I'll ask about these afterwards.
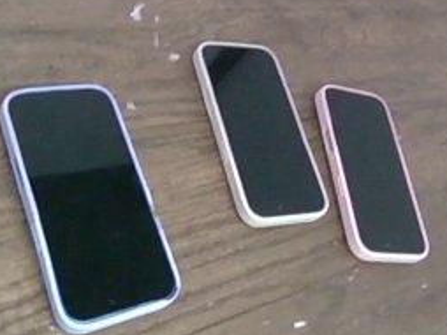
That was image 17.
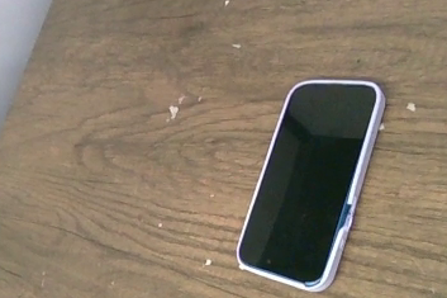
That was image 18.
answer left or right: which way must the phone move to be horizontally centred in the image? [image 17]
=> right
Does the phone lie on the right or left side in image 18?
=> right
